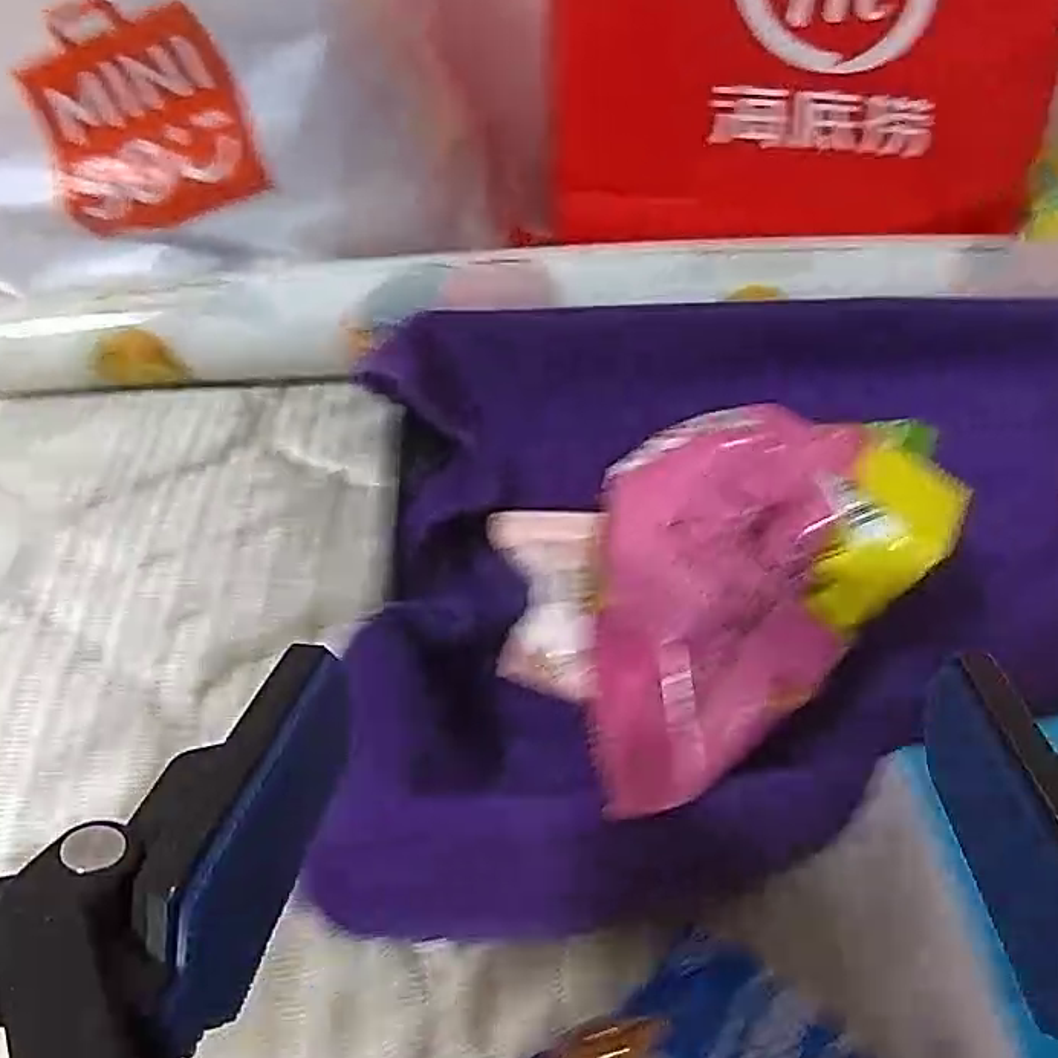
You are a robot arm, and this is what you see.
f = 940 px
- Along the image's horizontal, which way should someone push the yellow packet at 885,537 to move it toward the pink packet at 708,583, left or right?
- Left.
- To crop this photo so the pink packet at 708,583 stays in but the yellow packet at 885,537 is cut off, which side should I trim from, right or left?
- Right.
